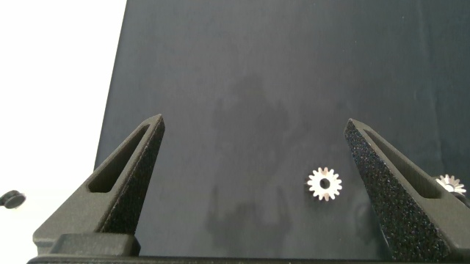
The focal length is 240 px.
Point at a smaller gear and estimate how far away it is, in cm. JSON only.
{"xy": [324, 182], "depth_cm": 39.3}
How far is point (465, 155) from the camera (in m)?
0.390
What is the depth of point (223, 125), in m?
0.430
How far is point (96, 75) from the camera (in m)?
0.472
